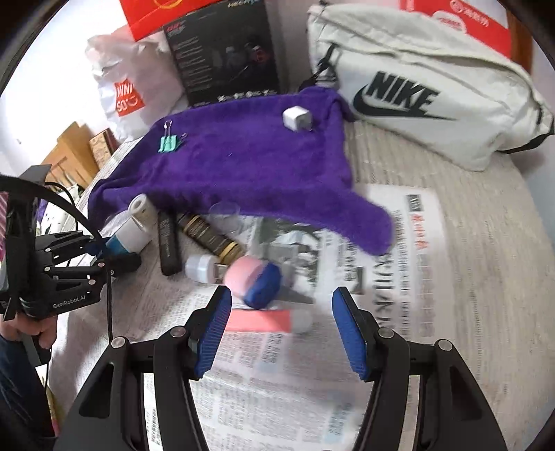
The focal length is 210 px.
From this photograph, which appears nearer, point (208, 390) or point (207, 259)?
point (208, 390)

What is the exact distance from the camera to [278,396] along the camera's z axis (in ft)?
0.348

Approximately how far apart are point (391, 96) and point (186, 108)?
42.3 cm

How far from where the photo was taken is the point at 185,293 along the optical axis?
0.546 feet

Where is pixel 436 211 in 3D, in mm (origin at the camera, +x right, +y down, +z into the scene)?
(145, -23, 161)

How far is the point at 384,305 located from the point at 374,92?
0.250 m

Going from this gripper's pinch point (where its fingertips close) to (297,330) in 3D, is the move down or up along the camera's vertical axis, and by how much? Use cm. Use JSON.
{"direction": "down", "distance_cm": 2.7}

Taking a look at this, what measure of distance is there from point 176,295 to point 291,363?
0.112m

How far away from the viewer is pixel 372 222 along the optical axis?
0.148m

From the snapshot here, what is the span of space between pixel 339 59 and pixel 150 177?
0.316m

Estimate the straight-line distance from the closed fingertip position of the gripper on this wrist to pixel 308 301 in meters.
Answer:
0.030

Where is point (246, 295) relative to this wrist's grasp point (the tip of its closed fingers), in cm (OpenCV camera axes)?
(-2.6, 0.4, 1.3)

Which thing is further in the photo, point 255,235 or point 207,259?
point 255,235

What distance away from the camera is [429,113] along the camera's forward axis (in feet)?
0.589

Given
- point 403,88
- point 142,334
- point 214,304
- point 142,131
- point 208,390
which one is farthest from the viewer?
point 142,131

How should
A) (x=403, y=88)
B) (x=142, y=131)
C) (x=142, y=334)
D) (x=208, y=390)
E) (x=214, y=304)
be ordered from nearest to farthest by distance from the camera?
(x=214, y=304)
(x=208, y=390)
(x=142, y=334)
(x=403, y=88)
(x=142, y=131)

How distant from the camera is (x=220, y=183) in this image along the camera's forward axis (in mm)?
178

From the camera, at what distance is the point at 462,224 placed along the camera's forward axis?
0.524 feet

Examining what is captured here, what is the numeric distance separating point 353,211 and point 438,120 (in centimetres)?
18.5

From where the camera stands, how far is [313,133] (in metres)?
0.256

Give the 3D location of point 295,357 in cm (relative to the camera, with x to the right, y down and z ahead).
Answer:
(0.9, 8.1, 12.5)

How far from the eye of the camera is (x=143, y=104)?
0.309 meters

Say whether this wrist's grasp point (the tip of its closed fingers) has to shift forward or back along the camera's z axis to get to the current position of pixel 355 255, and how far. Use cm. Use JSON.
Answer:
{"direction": "forward", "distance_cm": 3.4}

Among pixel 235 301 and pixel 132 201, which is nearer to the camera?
pixel 235 301

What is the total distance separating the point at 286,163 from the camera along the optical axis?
0.754ft

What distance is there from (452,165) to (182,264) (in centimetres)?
34.6

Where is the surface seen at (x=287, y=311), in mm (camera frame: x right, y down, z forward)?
(4, 51, 138)
